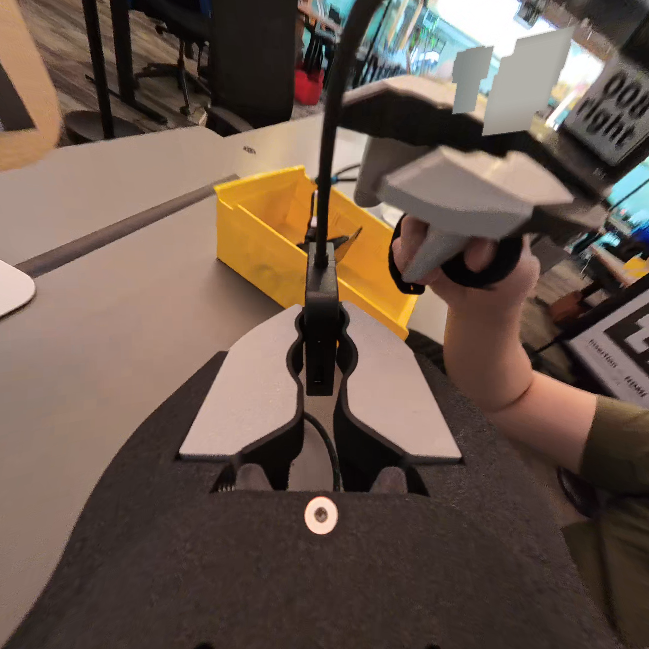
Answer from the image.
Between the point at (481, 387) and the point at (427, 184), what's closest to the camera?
The point at (427, 184)
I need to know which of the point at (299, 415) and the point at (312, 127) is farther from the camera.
The point at (312, 127)
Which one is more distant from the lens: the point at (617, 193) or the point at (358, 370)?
The point at (617, 193)
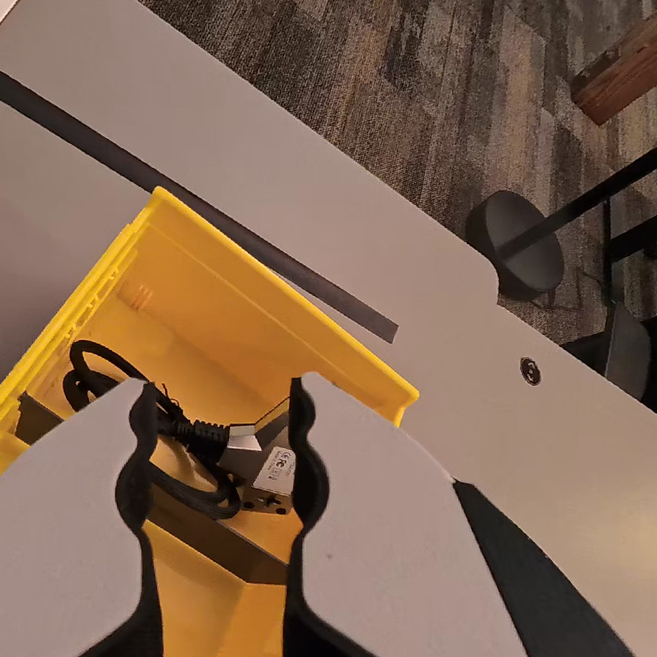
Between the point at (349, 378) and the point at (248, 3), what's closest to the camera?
The point at (349, 378)
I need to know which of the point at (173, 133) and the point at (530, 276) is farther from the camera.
The point at (530, 276)
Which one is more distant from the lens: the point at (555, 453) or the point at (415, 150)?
The point at (415, 150)
